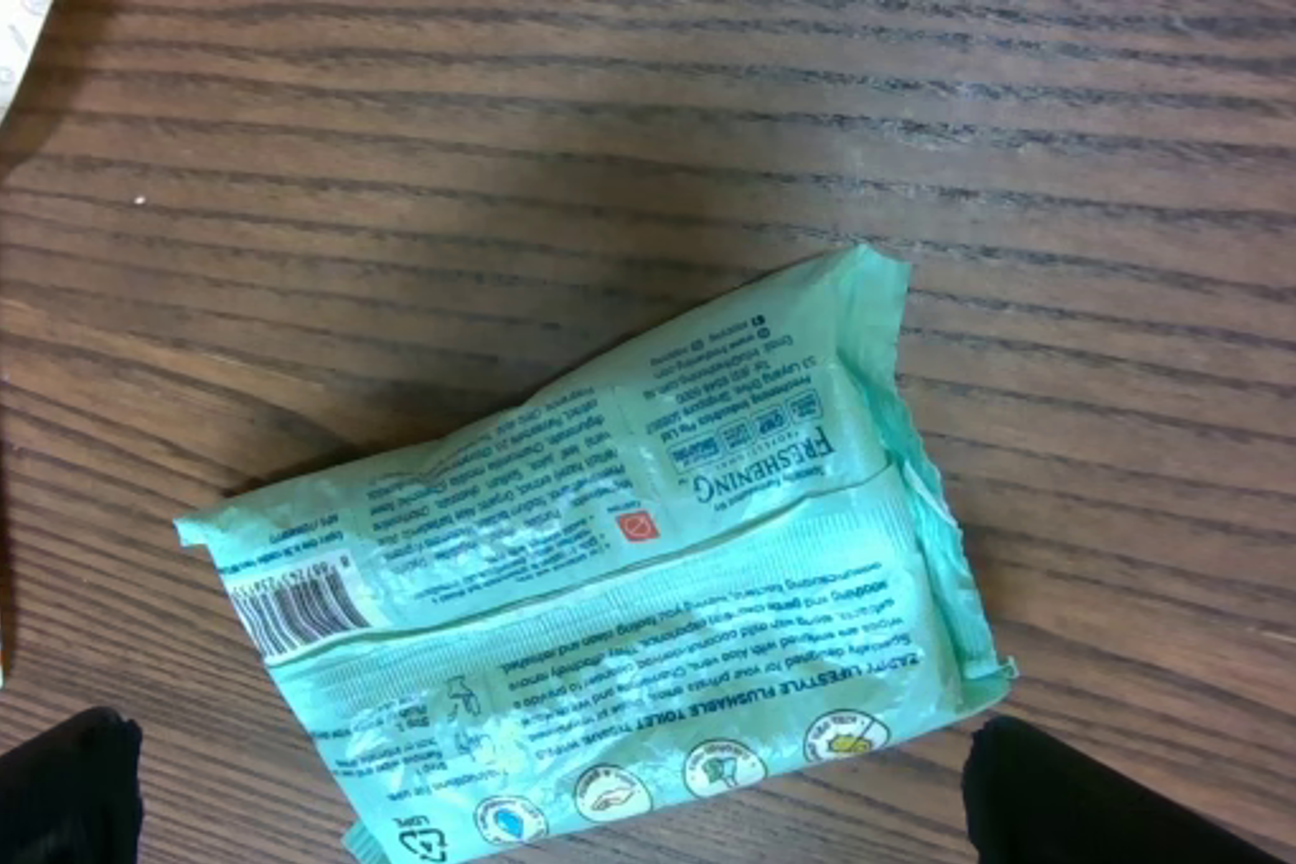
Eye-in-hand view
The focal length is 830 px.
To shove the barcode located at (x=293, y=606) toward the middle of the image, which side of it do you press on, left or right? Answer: Left.
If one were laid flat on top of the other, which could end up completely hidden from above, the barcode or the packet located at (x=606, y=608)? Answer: The barcode.
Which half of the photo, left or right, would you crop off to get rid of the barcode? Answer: Left.
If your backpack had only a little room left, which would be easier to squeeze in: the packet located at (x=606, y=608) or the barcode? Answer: The barcode.
